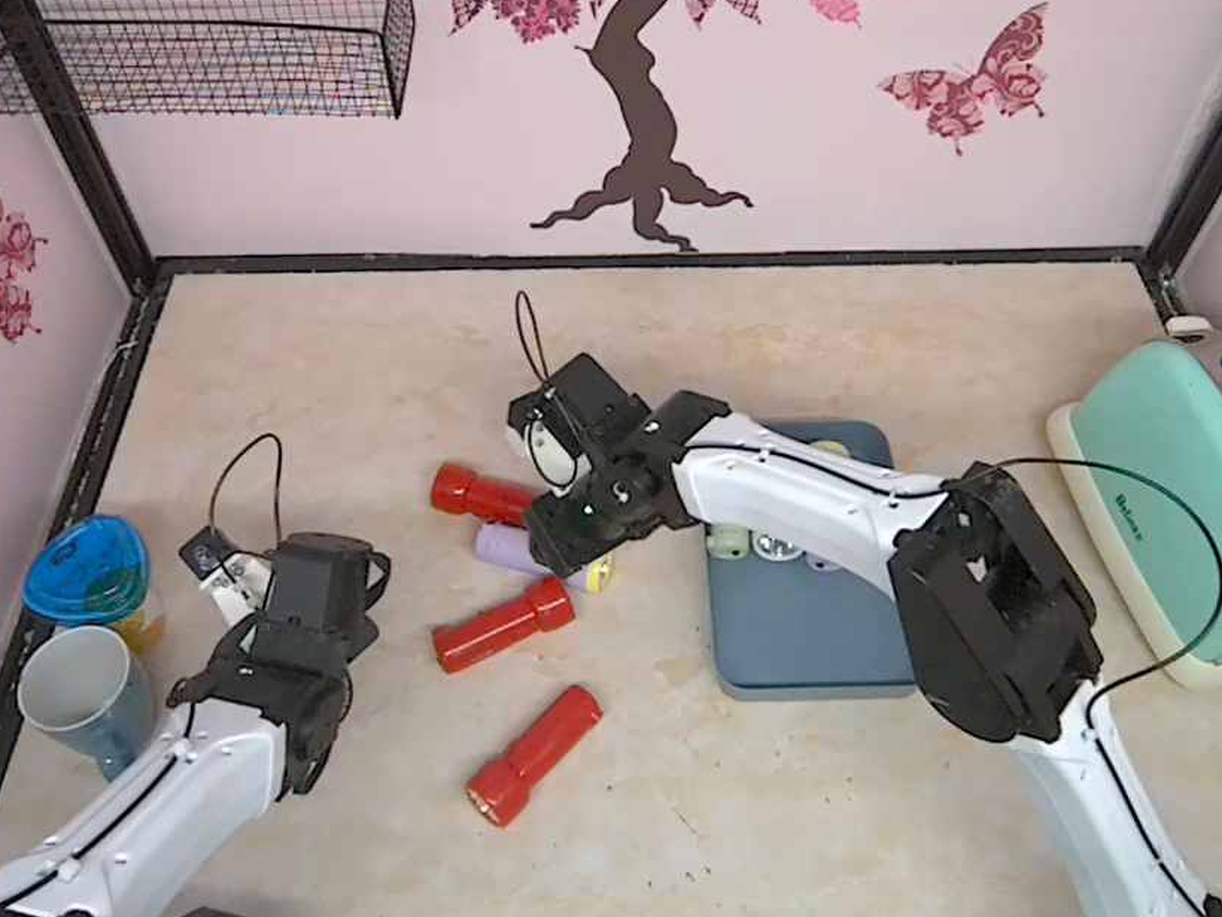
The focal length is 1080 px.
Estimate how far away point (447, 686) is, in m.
0.92
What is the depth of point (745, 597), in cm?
97.0
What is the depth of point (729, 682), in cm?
87.7
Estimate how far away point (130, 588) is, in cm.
86.8
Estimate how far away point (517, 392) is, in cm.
112.4
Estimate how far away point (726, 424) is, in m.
0.72
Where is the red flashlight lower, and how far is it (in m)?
(496, 796), 0.822 m
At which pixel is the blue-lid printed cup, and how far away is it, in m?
(93, 568), 0.879 m
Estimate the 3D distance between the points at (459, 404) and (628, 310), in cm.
22.4
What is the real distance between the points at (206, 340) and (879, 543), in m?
0.83
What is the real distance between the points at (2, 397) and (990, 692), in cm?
90.6
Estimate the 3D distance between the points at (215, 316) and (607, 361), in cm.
44.0
